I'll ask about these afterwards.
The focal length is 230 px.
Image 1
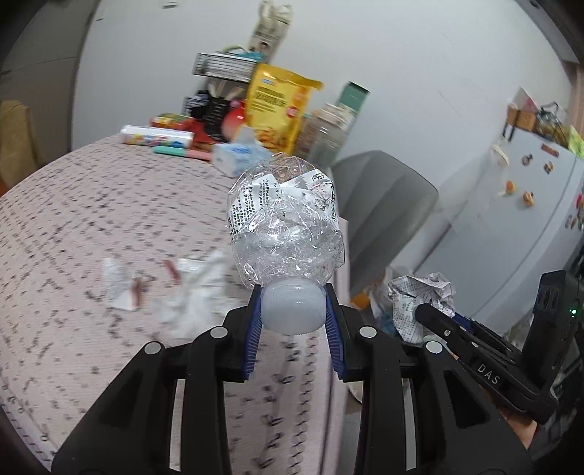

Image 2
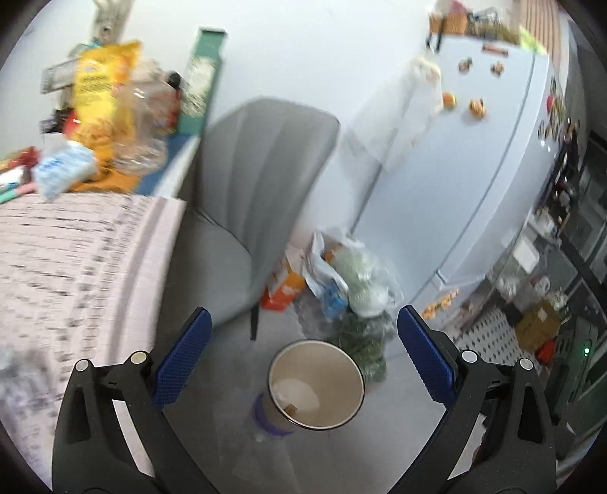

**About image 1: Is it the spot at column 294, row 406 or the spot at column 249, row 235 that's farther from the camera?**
spot at column 294, row 406

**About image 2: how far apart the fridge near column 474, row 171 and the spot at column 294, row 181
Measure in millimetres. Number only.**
545

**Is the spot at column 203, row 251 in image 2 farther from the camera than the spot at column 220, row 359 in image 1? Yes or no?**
Yes

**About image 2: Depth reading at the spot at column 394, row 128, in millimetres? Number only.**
812

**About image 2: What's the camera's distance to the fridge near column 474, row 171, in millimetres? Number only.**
542

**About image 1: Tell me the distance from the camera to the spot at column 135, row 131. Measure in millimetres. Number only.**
422

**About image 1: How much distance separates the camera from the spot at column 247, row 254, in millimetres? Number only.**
118

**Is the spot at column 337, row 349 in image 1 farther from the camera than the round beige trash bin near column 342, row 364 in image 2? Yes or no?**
No

